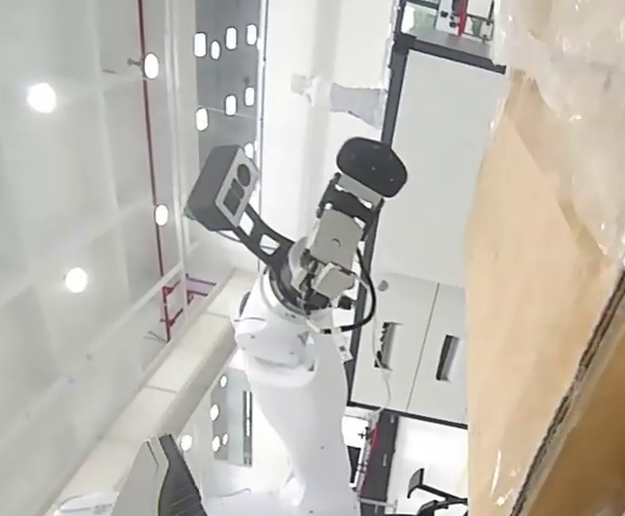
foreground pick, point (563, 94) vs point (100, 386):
point (563, 94)
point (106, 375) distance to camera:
5.4 meters
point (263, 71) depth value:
5.3 meters
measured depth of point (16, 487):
4.6 meters
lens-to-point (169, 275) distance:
5.9 meters
